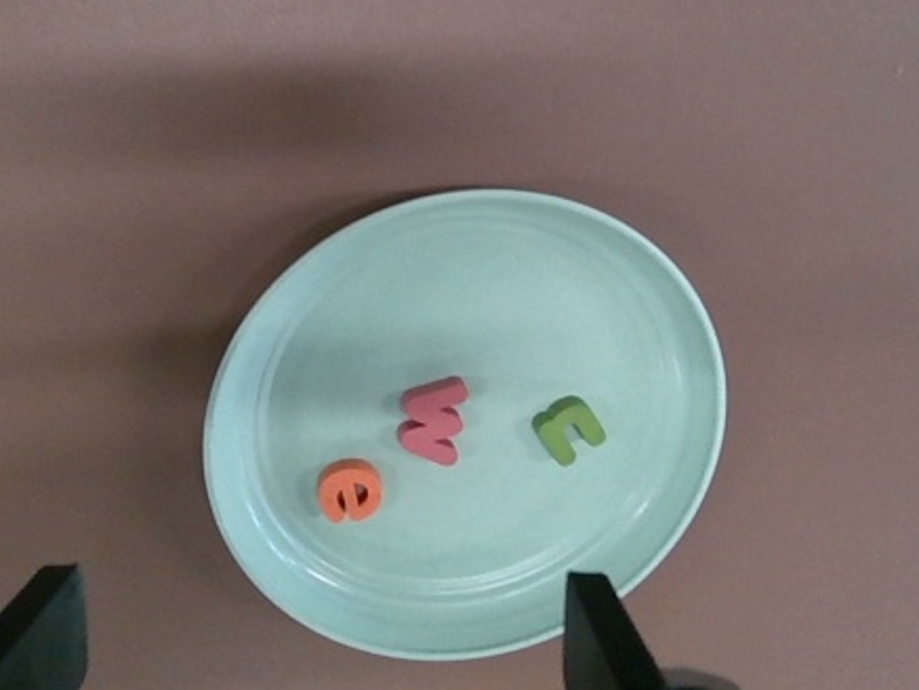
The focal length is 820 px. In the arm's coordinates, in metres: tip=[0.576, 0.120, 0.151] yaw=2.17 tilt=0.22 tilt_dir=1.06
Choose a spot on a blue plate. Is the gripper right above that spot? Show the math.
Blue plate: at (533, 297)
Going straight down, the gripper lands at: (312, 332)
Gap right in the image: about 0.085 m
Gap up in the image: about 0.009 m
Image right, in the arm's axes = (cos(yaw), sin(yaw)) = (cos(2.17), sin(2.17)) = (-0.564, 0.826)
Image up, in the arm's axes = (-sin(yaw), cos(yaw)) = (-0.826, -0.564)
Move = gap right * image right + gap up * image up = 0.085 * (-0.564, 0.826) + 0.009 * (-0.826, -0.564) = (-0.055, 0.065) m
Goal = tip + move = (0.576, 0.120) + (-0.055, 0.065) = (0.521, 0.185) m
Distance to move = sqrt((-0.055)^2 + 0.065^2) = 0.085 m
Lined up (within 0.02 m)? 0.085 >= 0.02, so no
